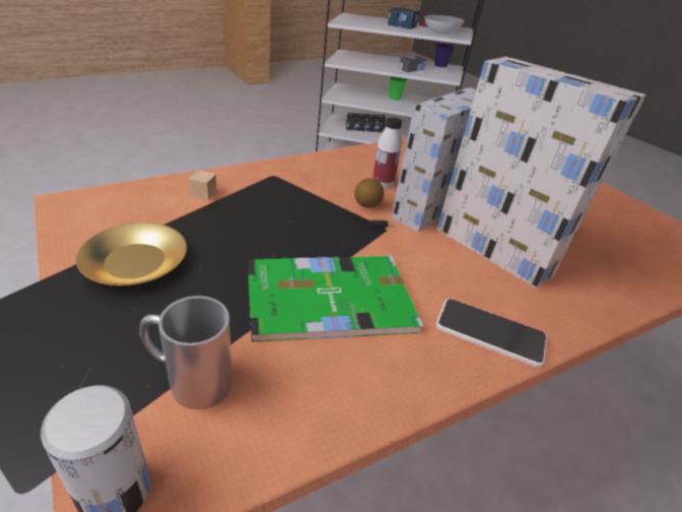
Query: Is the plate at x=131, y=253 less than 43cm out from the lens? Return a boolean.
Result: False
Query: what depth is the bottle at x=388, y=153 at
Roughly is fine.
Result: Approximately 91cm.
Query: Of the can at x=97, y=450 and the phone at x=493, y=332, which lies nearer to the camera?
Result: The can.
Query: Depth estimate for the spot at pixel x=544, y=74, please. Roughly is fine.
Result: Approximately 64cm.
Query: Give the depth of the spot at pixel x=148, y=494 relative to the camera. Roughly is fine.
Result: Approximately 42cm.
